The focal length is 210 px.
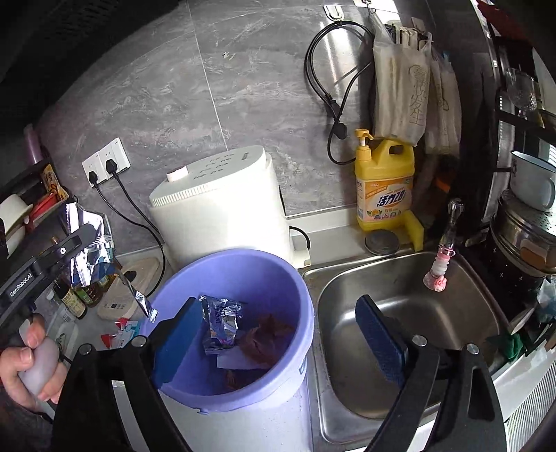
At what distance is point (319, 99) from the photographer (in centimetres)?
37.5

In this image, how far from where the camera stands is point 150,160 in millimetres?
429

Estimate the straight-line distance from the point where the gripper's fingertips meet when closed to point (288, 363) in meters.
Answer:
0.061

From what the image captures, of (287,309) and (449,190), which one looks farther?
(449,190)

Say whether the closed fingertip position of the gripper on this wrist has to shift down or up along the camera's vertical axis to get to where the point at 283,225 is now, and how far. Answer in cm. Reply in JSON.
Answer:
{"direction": "up", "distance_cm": 5.8}

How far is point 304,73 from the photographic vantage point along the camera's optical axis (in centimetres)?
34.0

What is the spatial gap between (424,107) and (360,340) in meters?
0.521

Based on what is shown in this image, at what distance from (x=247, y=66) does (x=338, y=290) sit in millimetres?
507

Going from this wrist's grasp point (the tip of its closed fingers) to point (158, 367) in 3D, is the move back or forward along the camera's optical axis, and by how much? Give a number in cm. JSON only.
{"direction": "back", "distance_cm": 6.6}

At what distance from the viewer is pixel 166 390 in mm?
131

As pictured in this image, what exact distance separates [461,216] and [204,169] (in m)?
0.496

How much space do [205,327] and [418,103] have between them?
55.5cm

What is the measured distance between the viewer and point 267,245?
30.8 cm

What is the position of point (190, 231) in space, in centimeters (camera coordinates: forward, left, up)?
(27.4, 11.8, 1.0)

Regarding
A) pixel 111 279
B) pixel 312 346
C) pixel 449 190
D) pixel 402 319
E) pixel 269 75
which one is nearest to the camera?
pixel 312 346

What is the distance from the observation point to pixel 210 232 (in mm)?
275

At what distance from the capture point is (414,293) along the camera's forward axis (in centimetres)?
45.7

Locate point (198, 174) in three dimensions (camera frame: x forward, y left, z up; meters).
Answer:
(0.296, 0.119, 0.097)

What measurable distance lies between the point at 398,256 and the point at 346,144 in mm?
275

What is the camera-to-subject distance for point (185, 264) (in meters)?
0.314

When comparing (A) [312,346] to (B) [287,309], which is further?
(A) [312,346]

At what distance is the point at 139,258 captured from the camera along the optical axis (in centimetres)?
58.4

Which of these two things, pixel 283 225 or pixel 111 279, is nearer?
pixel 283 225

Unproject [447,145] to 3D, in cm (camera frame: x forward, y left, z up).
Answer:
(32.6, -37.4, 20.4)

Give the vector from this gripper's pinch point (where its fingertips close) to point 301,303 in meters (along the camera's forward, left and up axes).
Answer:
(0.058, -0.021, -0.022)

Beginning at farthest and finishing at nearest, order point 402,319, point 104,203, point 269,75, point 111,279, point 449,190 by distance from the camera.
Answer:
point 111,279 > point 104,203 > point 402,319 > point 449,190 > point 269,75

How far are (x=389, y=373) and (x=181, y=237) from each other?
11.33 inches
